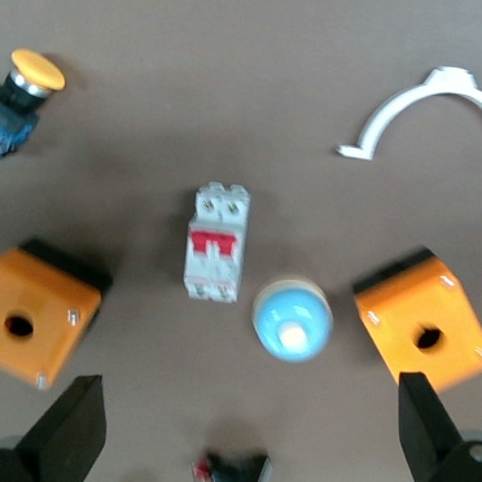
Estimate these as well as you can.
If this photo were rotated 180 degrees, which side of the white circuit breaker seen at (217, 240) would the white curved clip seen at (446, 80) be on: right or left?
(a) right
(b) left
b

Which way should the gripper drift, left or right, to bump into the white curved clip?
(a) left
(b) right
b

